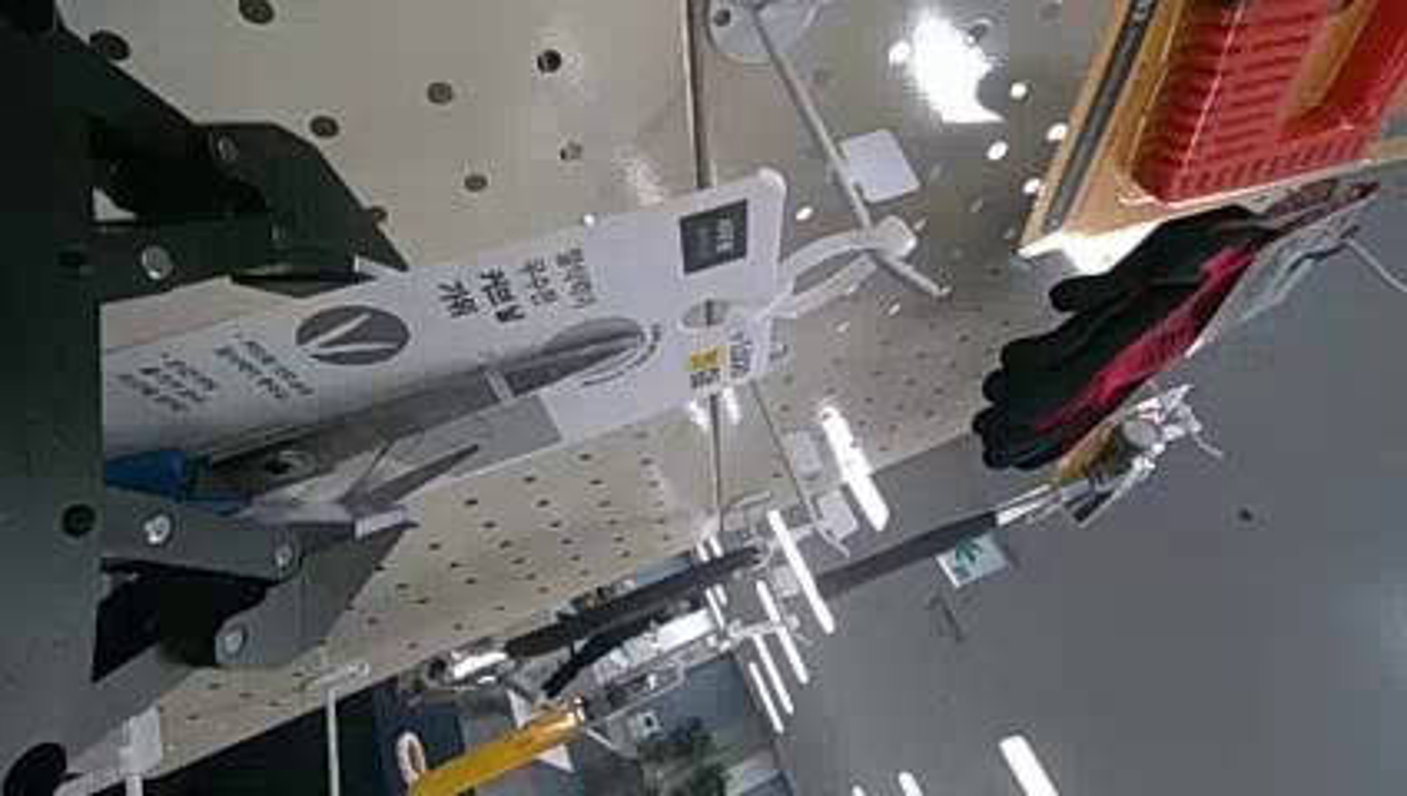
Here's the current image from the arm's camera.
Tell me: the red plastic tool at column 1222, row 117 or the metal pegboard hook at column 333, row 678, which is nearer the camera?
The red plastic tool.
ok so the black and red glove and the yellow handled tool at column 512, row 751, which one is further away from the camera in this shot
The yellow handled tool.
